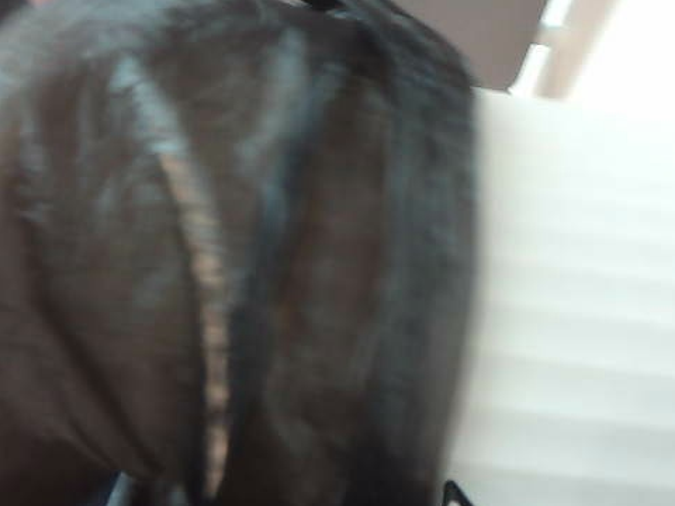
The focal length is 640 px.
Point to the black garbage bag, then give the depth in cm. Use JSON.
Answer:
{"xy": [168, 302], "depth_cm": 9.7}

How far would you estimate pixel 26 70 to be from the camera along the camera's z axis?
0.362ft

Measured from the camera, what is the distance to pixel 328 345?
0.098 m

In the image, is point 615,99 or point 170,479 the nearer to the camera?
point 170,479

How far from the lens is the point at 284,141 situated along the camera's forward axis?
110 mm

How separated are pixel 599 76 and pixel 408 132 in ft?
1.624

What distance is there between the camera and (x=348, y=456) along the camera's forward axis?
0.305 ft

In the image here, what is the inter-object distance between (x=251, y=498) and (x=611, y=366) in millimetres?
61

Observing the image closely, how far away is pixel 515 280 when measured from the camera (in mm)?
112

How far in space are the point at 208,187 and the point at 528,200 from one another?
60 millimetres

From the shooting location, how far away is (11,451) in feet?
0.300

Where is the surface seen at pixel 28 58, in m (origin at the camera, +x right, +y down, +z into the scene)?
(-0.054, -0.034, 0.113)

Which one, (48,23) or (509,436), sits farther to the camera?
(48,23)

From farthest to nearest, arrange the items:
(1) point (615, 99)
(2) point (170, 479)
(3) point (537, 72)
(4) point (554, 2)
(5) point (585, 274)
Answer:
(3) point (537, 72)
(4) point (554, 2)
(1) point (615, 99)
(5) point (585, 274)
(2) point (170, 479)

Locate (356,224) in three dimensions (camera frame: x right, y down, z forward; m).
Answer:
(0.003, -0.005, 0.107)

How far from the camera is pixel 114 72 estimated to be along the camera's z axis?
11.2 cm

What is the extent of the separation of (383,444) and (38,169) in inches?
2.71

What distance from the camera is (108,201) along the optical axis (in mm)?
103
